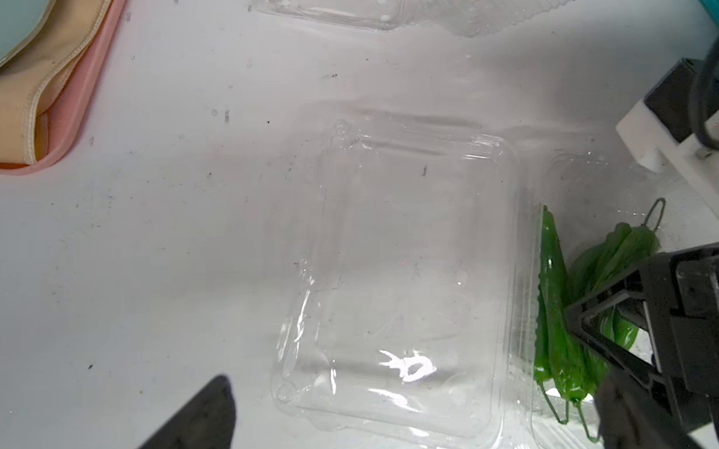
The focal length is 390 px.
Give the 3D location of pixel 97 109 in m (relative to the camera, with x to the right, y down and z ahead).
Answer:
(-0.199, -0.085, 0.320)

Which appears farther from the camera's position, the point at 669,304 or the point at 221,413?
the point at 669,304

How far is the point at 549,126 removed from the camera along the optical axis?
289 millimetres

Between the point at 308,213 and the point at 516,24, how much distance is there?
0.750 ft

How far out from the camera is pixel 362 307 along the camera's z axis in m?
0.278

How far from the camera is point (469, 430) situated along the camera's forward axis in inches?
10.21

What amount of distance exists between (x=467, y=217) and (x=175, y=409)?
0.731ft

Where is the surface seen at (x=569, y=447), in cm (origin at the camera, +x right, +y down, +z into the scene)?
(13.5, 13.2, 25.2)

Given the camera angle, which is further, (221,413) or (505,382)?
(505,382)

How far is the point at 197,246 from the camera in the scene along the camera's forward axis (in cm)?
29.4

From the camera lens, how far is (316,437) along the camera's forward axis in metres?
0.267

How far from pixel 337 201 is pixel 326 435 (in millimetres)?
141

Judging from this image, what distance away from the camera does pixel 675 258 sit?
0.483 feet

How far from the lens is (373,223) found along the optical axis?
0.941ft

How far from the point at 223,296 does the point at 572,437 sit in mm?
245

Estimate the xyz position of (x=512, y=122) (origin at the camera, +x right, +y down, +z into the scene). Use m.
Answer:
(0.122, -0.077, 0.291)

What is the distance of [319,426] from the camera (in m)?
0.268

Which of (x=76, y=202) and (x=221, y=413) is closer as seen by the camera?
(x=221, y=413)

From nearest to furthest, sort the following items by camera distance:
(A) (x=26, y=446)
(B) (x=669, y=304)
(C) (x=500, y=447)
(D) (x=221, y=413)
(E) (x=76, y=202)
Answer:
(D) (x=221, y=413), (B) (x=669, y=304), (C) (x=500, y=447), (A) (x=26, y=446), (E) (x=76, y=202)

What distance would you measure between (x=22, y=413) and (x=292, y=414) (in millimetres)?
166

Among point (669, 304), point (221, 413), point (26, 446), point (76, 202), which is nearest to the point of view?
point (221, 413)

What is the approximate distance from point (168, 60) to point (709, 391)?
0.385 metres

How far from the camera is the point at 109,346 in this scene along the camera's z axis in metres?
0.288
